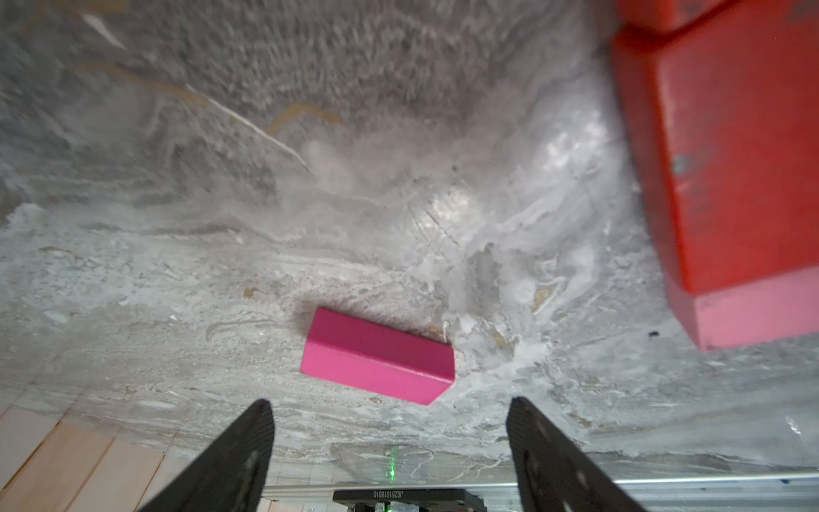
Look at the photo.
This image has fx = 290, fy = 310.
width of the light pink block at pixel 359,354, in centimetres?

2.8 centimetres

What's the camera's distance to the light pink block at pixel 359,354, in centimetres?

10.7 centimetres

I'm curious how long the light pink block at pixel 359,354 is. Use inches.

2.3 inches

